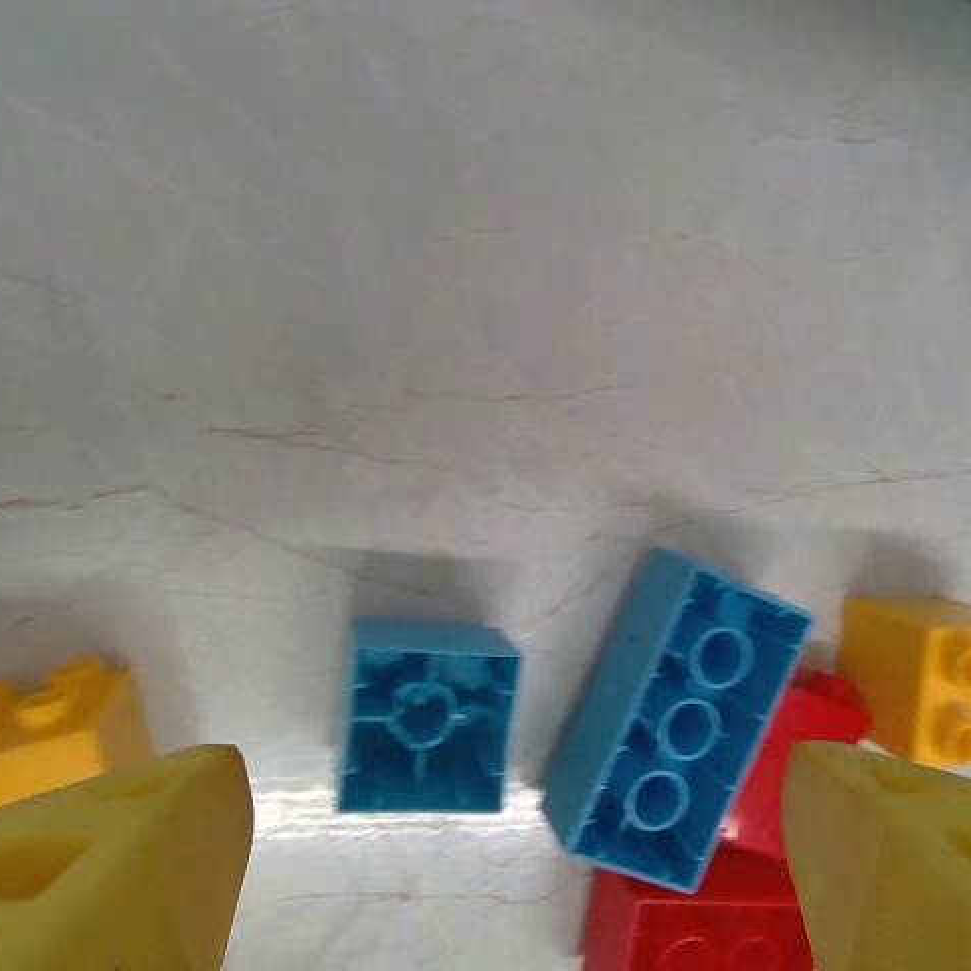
Considering the yellow-orange lego seen at <913, 652> and the blue square lego seen at <431, 692>, the object closer to the gripper's fingertips is the blue square lego.
For the red lego seen at <824, 709> to get to the blue square lego seen at <431, 692>, it must be dragged across the image to the left.
